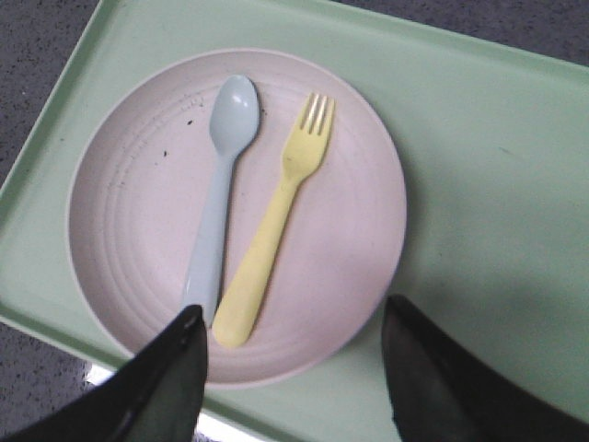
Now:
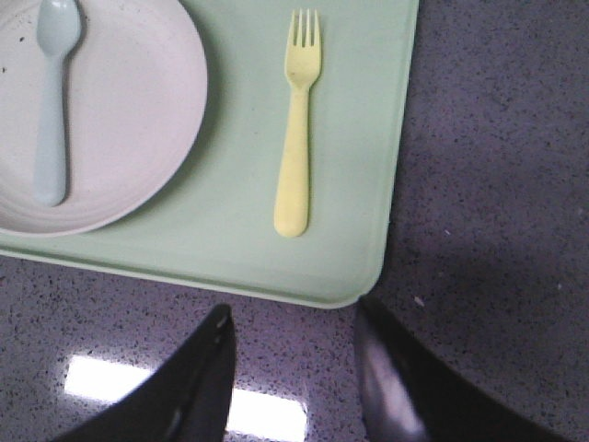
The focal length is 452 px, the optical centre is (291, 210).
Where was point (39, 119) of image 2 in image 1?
[196, 220]
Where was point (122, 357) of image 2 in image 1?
out of view
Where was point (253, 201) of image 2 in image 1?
hidden
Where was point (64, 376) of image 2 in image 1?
out of view
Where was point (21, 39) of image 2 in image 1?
[190, 122]
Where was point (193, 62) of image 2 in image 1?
[387, 193]
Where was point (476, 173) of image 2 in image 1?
out of view
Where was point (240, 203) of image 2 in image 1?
hidden
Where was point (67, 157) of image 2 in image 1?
[222, 272]
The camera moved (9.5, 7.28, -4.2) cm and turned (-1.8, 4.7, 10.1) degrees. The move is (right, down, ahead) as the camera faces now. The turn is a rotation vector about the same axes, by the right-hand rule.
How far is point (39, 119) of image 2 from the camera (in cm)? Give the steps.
In image 1: (196, 220)
Lens distortion: small
With the camera's turn undone = (196, 220) rotated by (1.8, -4.7, -10.1) degrees = (159, 226)
Shift in x = 159 - 39 = 120 px
Pixels from centre = 159 - 291 = -132 px
Depth = (focal length × move right - pixels from centre × move ahead) / shift = (452 × 9.5 - (-132) × (-4.2)) / 120 = (4294 - 554.4) / 120 = 3739.6 / 120 = 31.2 cm
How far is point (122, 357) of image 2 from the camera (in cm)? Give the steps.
In image 1: out of view, so can't triangulate
Depth ≈ 29.1 cm
